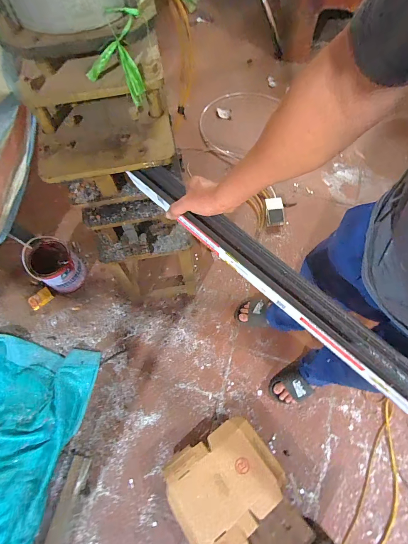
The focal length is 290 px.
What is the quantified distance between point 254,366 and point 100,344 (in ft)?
2.04

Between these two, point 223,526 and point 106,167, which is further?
point 223,526

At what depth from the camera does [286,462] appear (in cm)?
102.0

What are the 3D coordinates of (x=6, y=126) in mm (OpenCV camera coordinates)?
(-720, -530, 1066)

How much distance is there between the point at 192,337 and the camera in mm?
1196

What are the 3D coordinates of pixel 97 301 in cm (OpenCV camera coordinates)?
(-45.9, 12.7, 125.7)

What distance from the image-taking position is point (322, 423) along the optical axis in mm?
1063

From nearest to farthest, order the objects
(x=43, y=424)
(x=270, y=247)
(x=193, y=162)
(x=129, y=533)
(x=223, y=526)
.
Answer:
(x=223, y=526) → (x=129, y=533) → (x=43, y=424) → (x=270, y=247) → (x=193, y=162)

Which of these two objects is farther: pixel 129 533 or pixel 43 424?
pixel 43 424

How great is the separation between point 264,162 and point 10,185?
113.1 centimetres

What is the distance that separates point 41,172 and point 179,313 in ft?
2.65

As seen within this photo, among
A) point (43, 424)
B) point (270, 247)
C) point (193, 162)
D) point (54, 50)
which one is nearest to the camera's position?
point (54, 50)

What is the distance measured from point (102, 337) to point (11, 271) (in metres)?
0.53

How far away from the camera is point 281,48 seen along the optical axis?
1.88 metres

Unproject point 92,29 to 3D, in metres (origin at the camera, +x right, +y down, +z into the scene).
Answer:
(-0.184, -0.399, 0.482)

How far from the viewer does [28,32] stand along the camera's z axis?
0.48 meters

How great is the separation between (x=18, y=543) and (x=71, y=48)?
1.40m

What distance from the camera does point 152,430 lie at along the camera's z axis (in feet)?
3.55

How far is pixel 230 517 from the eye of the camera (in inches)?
34.35

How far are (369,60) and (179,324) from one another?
107.9cm

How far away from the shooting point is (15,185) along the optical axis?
1147mm

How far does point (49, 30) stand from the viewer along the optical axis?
472mm

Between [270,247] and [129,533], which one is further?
[270,247]
